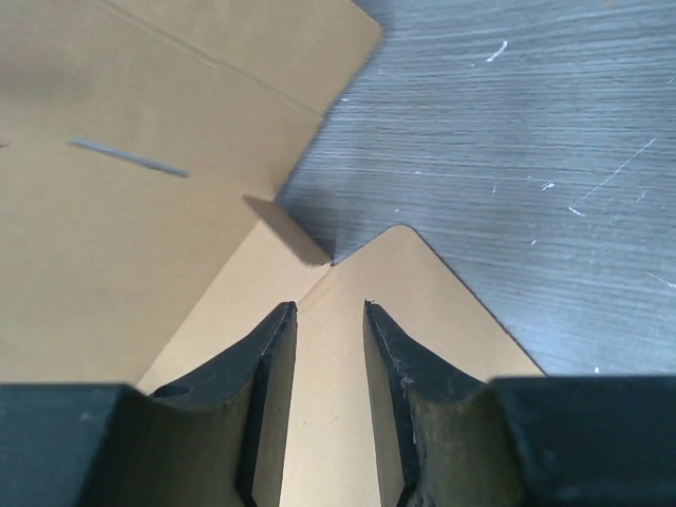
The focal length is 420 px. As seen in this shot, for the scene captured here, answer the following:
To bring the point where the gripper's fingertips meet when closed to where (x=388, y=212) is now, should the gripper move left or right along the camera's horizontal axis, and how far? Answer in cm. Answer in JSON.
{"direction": "right", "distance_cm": 3.6}

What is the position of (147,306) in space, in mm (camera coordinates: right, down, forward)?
(-143, 37, 320)

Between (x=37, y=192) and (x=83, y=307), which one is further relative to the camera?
(x=83, y=307)

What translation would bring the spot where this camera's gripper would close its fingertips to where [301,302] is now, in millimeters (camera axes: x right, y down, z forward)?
(-20, 13, 145)

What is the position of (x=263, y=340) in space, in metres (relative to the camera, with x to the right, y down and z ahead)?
(-0.017, 0.021, 0.104)

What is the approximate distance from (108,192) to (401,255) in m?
0.170

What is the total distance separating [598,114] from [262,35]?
0.163 m

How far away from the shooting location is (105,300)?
0.949 ft

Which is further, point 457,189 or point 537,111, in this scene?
point 457,189

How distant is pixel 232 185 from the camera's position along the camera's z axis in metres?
0.266

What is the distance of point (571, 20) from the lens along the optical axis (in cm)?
18.9

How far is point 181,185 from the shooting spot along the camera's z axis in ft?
0.804

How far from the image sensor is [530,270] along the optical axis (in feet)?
0.708

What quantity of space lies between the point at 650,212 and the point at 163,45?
0.231 m

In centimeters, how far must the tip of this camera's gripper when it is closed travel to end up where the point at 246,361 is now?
6.1

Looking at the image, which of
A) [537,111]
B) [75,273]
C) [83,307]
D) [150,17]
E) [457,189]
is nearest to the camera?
[150,17]

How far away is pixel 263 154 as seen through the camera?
25.9 cm

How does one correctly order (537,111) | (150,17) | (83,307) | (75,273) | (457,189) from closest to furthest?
(150,17) < (537,111) < (457,189) < (75,273) < (83,307)

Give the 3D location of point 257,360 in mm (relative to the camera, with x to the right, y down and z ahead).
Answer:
(-17, 22, 91)

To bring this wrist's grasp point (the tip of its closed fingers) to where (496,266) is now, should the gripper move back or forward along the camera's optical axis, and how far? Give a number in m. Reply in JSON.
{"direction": "forward", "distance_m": 0.074}

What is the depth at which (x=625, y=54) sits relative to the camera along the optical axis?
18.2cm

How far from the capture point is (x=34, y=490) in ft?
0.098

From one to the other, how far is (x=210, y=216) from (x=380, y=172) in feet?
0.381

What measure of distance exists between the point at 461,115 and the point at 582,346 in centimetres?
13.5

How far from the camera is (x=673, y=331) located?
7.44 inches

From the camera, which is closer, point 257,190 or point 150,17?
point 150,17

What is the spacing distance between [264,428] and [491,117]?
194 mm
